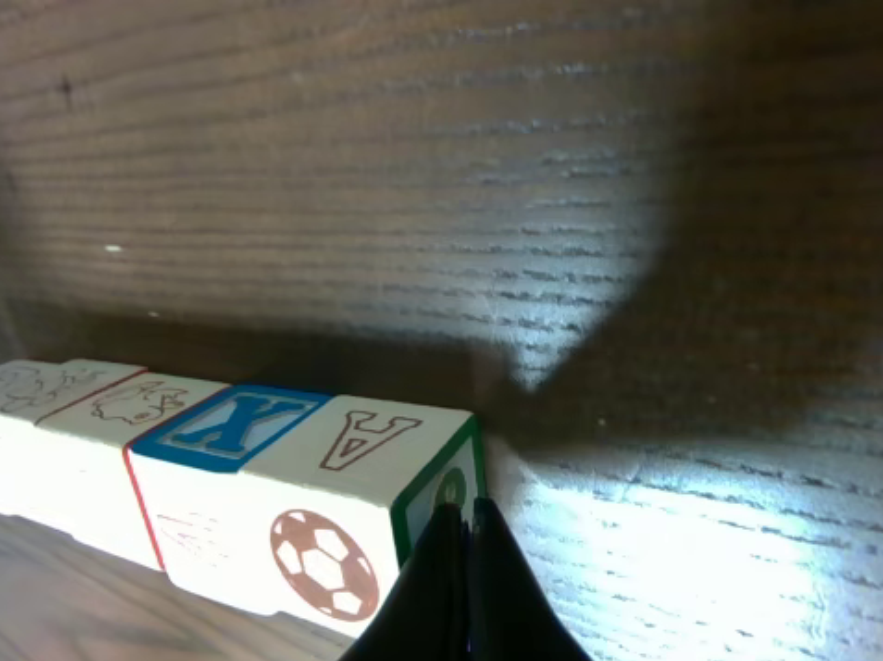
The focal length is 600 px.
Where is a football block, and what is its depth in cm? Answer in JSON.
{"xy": [297, 480], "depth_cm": 9.3}
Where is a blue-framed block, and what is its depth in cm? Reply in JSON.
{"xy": [219, 434], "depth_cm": 11.1}
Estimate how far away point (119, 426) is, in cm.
11.8
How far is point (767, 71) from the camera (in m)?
0.071
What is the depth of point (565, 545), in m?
0.108
